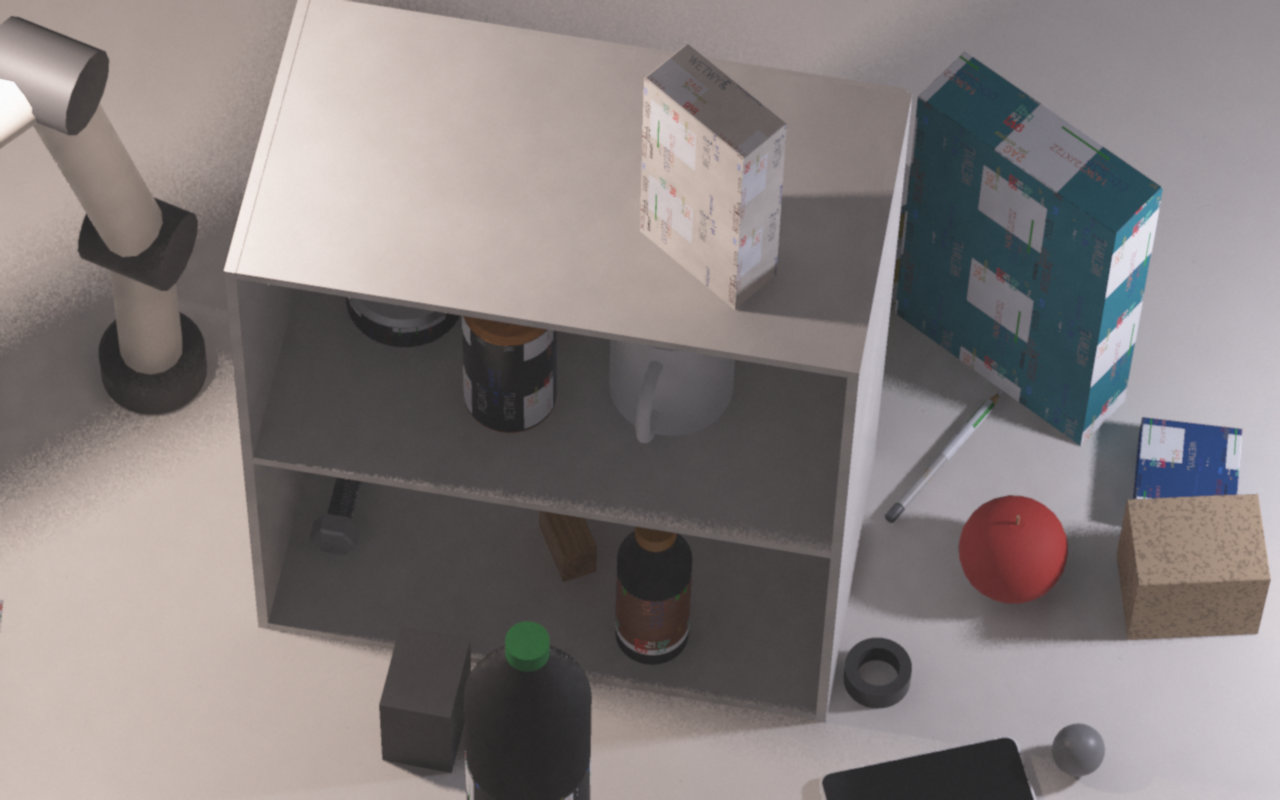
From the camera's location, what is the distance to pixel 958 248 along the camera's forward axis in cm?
382.0

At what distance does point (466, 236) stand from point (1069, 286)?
54.5 centimetres

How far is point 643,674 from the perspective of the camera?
3.774 m

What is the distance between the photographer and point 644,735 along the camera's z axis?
3.755 metres

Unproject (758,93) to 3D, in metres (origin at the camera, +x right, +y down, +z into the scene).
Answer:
(0.081, -0.209, 3.480)

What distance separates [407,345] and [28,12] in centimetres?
62.7

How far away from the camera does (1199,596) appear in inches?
147.82

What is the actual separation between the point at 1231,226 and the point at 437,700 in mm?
780

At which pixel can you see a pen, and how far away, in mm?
[941,459], 3876 mm

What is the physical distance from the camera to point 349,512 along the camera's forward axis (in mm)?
3822

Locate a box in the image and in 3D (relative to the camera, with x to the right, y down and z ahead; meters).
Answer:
(711,175), at (0.046, -0.145, 3.285)

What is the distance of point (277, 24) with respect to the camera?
4096 millimetres

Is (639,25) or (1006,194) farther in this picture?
(639,25)

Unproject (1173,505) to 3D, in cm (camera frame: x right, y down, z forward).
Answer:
(39.4, 7.8, 377.2)

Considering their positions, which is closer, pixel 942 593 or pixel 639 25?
pixel 942 593

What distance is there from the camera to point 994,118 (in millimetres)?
3703

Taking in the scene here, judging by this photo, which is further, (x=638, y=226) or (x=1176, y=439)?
(x=1176, y=439)

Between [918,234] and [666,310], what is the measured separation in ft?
1.661

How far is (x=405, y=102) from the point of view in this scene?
136.68 inches
